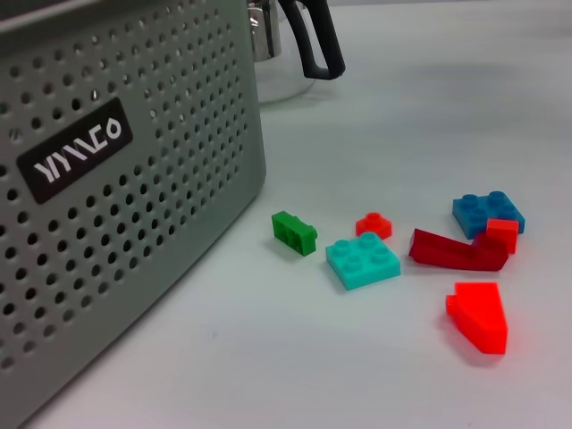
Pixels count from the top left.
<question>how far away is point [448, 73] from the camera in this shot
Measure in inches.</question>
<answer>22.0</answer>
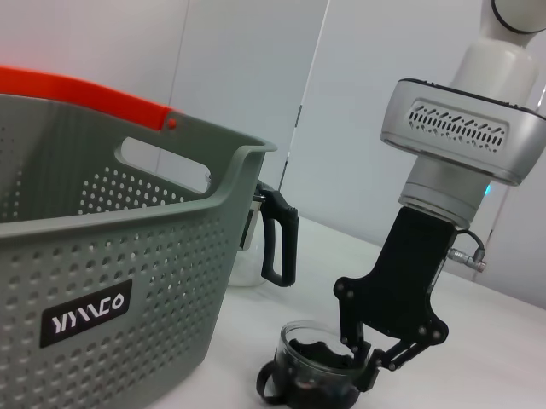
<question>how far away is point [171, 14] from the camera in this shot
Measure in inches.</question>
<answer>24.5</answer>
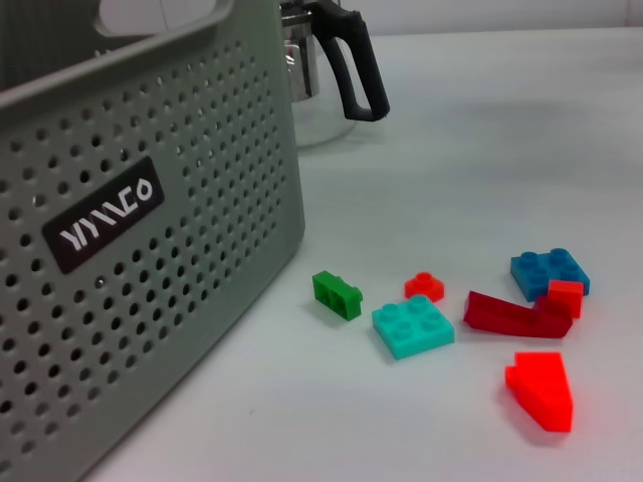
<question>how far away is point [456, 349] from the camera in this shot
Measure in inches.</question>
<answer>11.8</answer>
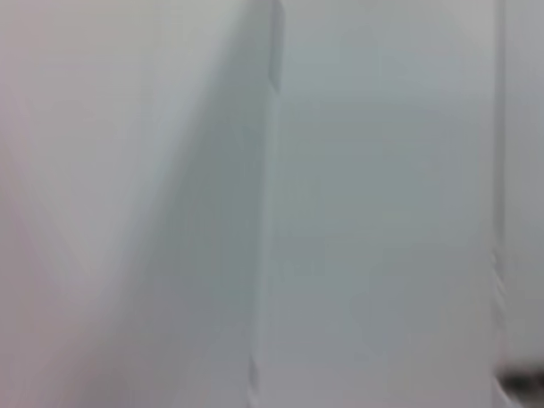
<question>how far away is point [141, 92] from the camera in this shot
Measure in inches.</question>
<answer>26.1</answer>
